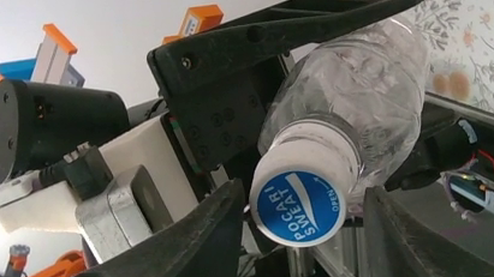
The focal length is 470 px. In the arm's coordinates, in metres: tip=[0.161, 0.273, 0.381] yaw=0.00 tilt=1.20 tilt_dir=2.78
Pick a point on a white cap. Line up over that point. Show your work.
White cap: pixel (307, 174)
Spot straight below the gripper: (353, 177)
Gap right in the picture ~ 0.011 m (measured in the arm's xy plane; from this camera angle, the point appears left of the landing spot)
Gap up in the picture ~ 0.014 m
Picture right, in the arm's axes = (cos(yaw), sin(yaw)) = (cos(0.00), sin(0.00)) = (1.000, 0.000)
Picture up, in the arm's axes = (-sin(yaw), cos(yaw)) = (0.000, 1.000)
Move = gap right * picture right + gap up * picture up = 0.011 * (1.000, 0.000) + 0.014 * (0.000, 1.000) = (0.011, 0.014) m
Goal = tip + move = (0.161, 0.273) + (0.011, 0.014) = (0.172, 0.287) m
Length of the move = sqrt(0.011**2 + 0.014**2) = 0.018 m
Lined up before moving (within 0.02 m)? 0.018 < 0.02, so yes
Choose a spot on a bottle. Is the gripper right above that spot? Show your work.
Bottle: pixel (341, 126)
Spot straight below the gripper: (353, 177)
Gap right in the picture ~ -0.015 m
Gap up in the picture ~ 0.010 m
Picture right, in the arm's axes = (cos(yaw), sin(yaw)) = (cos(0.00), sin(0.00)) = (1.000, 0.000)
Picture up, in the arm's axes = (-sin(yaw), cos(yaw)) = (0.000, 1.000)
Move = gap right * picture right + gap up * picture up = -0.015 * (1.000, 0.000) + 0.010 * (0.000, 1.000) = (-0.015, 0.010) m
Goal = tip + move = (0.161, 0.273) + (-0.015, 0.010) = (0.146, 0.283) m
Length of the move = sqrt((-0.015)**2 + 0.010**2) = 0.018 m
Lined up (within 0.02 m)? 0.018 < 0.02, so yes
